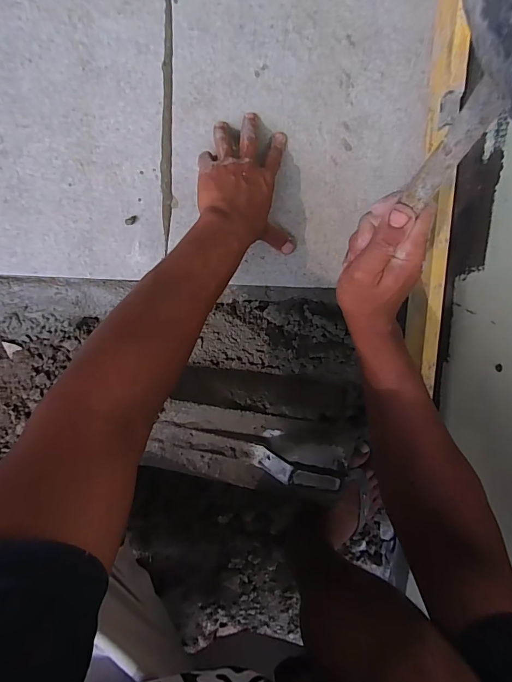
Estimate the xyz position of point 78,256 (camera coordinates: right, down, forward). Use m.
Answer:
(-0.223, -0.106, 0.485)

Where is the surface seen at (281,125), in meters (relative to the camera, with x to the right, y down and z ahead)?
(0.033, -0.279, 0.498)

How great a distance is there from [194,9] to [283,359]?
45.8 cm

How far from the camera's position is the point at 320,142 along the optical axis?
0.51m

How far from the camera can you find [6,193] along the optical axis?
0.47 metres

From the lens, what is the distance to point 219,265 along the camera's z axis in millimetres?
355

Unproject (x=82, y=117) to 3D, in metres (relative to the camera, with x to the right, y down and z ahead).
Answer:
(-0.211, -0.272, 0.469)

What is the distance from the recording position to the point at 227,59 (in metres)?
0.48

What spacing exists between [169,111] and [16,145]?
0.19 m

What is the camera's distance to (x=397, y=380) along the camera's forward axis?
14.53 inches

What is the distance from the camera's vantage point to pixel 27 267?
0.48 meters

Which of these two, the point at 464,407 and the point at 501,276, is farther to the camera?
the point at 464,407

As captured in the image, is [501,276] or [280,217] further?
[280,217]

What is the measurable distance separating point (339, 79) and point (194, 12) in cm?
19.7

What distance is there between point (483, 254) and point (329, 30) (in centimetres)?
34.5

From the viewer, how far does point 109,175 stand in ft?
1.57

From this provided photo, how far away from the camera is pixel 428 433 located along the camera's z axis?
36.9cm

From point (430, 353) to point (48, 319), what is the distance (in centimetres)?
50.4

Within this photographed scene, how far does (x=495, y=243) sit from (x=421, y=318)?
0.12 meters

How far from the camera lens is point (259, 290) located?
53.2cm

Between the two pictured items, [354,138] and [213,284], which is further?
[354,138]

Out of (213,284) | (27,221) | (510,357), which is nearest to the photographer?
(213,284)

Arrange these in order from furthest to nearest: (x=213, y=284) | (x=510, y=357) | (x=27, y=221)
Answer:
(x=27, y=221) > (x=510, y=357) > (x=213, y=284)
